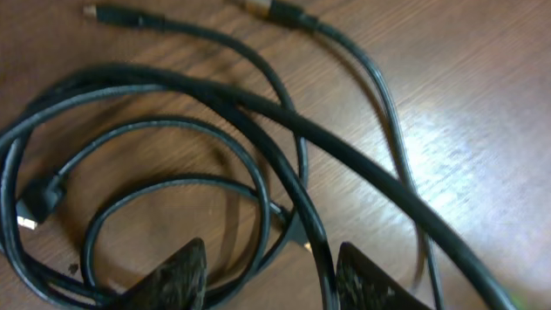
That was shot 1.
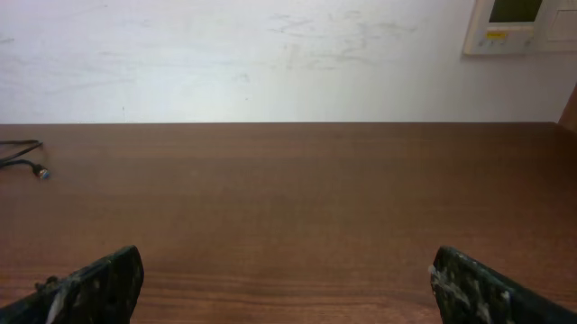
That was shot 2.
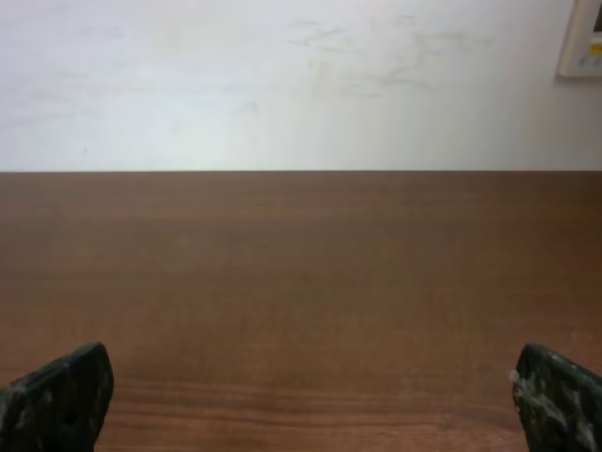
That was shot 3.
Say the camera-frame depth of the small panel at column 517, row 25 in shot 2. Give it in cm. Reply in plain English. 51.3 cm from the camera.
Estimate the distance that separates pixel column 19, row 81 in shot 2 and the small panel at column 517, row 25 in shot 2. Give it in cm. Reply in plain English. About 95.8 cm apart.
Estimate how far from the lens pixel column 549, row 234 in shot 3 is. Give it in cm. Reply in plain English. Approximately 45.7 cm.
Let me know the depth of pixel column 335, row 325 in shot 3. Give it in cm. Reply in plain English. The depth is 34.2 cm.
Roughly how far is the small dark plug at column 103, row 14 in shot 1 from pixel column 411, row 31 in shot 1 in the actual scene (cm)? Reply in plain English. Around 17.9 cm.
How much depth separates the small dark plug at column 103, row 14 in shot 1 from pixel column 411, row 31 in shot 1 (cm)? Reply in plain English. 4.3 cm behind.
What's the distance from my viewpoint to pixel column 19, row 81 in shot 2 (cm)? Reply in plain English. Pixel column 19, row 81 in shot 2 sits about 58.9 cm away.
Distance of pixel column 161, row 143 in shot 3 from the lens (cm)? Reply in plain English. Estimated at 61.1 cm.
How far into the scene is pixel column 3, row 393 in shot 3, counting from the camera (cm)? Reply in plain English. About 7.0 cm.
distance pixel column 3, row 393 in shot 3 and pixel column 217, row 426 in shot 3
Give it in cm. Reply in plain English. 22.1 cm or so.
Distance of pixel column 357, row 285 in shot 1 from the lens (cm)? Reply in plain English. Pixel column 357, row 285 in shot 1 sits about 7.4 cm away.
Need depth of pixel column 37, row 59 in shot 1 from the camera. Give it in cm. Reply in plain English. 13.6 cm, roughly.
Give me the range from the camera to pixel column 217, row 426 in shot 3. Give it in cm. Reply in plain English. The depth is 26.6 cm.
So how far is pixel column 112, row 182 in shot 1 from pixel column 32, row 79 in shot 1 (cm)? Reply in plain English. It's about 6.1 cm.
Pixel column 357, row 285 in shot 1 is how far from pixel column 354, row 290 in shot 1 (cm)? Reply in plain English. I get 0.3 cm.
